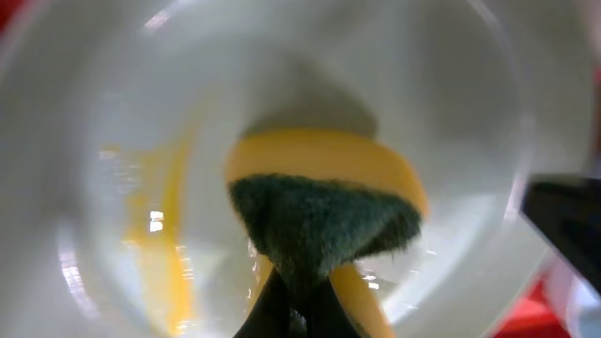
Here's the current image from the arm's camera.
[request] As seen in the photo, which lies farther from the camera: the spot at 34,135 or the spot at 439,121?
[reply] The spot at 439,121 is farther.
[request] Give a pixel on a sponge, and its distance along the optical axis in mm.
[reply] 328,216, 86 millimeters
